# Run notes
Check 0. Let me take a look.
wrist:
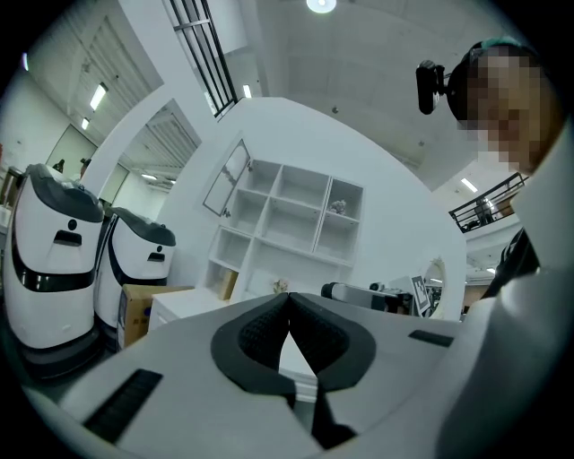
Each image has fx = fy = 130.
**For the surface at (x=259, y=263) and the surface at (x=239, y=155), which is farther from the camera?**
The surface at (x=259, y=263).

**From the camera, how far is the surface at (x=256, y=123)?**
About 166.9 centimeters.

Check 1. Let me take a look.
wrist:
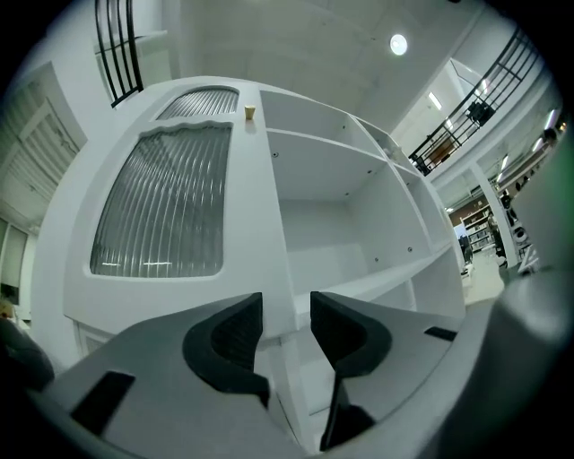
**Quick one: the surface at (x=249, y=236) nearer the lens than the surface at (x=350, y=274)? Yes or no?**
Yes.

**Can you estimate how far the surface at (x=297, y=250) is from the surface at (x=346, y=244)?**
About 20.4 centimeters.

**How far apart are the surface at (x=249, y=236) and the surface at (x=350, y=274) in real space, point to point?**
About 44.4 centimeters.

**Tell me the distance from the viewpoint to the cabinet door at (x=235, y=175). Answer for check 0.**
About 95.2 centimeters.

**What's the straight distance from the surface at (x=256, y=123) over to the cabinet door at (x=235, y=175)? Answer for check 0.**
About 135.5 centimeters.

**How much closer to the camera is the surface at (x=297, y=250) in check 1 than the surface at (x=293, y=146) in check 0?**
102.8 centimeters.

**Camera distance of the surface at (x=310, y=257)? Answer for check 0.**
About 102.6 centimeters.

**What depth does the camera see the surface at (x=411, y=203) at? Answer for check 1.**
About 30.7 centimeters.

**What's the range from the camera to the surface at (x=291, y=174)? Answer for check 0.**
About 115.9 centimeters.

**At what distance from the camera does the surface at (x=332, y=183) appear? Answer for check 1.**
About 44.1 centimeters.

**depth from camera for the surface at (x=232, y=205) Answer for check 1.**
About 13.1 centimeters.

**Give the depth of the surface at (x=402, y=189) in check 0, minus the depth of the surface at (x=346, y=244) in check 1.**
74.1 centimeters.

